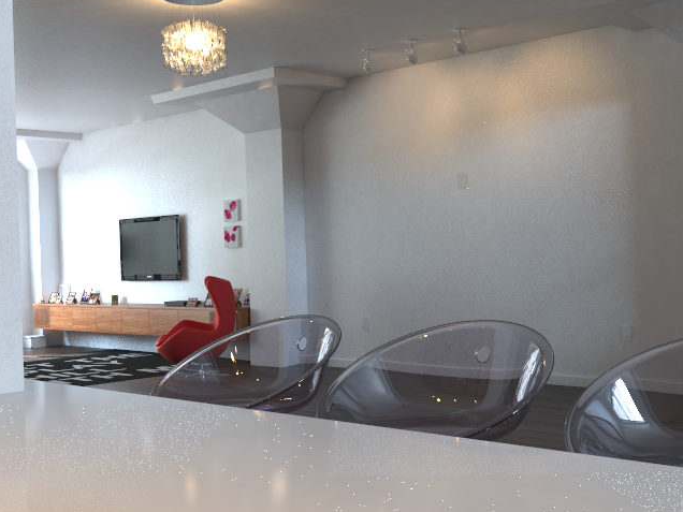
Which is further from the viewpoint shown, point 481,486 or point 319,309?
point 319,309

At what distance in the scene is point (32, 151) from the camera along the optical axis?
13463 mm

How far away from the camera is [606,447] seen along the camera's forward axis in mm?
1704

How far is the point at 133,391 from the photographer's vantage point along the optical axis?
8.73 metres

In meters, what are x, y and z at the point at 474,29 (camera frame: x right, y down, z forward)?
(1.09, -1.86, 7.76)

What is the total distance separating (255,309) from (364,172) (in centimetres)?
202

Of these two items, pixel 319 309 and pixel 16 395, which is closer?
pixel 16 395

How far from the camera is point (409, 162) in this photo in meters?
9.26

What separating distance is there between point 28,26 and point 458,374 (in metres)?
6.06

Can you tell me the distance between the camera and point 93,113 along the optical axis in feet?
38.2

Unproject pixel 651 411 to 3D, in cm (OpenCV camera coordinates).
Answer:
(59, 30, 180)

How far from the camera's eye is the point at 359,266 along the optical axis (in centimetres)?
977

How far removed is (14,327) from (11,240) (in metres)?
0.22

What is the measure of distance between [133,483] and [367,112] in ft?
27.7

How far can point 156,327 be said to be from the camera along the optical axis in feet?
37.8

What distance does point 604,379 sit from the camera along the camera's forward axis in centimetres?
180

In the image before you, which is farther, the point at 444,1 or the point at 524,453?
the point at 444,1

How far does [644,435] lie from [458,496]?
67 centimetres

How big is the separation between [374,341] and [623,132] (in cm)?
336

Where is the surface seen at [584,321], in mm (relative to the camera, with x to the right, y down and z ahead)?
(2046, 551, 7949)

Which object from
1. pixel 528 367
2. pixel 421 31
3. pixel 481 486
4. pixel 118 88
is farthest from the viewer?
pixel 118 88

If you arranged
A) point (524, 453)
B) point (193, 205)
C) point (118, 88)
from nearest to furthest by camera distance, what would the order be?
point (524, 453), point (118, 88), point (193, 205)

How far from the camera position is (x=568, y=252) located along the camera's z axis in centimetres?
804
